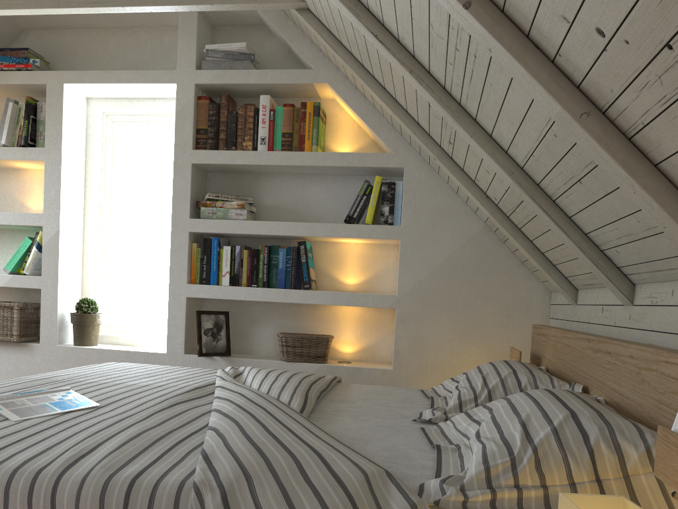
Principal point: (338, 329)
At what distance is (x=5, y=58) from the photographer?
296 cm

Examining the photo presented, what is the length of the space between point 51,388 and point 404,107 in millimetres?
1554

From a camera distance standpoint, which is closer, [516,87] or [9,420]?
[516,87]

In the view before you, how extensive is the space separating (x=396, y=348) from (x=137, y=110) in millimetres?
1898

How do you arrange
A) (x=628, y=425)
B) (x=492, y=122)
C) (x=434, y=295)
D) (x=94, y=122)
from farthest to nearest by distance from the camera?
(x=94, y=122) → (x=434, y=295) → (x=492, y=122) → (x=628, y=425)

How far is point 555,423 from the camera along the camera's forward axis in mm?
1036

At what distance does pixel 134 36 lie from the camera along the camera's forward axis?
3.07 metres

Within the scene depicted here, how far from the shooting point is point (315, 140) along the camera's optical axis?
2777mm

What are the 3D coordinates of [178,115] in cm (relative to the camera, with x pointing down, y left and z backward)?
(-105, 79, -285)

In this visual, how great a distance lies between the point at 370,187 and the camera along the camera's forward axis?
275 centimetres

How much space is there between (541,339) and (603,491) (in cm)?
134

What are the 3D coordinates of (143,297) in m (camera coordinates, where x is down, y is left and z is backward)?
(-0.18, 1.11, -3.31)

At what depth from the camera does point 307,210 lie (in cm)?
297

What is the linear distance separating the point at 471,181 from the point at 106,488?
171 cm

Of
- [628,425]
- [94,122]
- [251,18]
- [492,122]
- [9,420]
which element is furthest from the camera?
[94,122]

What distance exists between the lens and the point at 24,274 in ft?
10.0

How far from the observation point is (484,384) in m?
1.69

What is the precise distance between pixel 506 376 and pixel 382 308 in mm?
1296

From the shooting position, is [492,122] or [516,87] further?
[492,122]

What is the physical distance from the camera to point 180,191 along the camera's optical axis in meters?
2.86

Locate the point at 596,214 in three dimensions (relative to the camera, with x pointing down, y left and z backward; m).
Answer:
(-0.27, -0.61, -1.38)

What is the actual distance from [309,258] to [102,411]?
1608 mm

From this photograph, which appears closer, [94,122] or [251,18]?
[251,18]
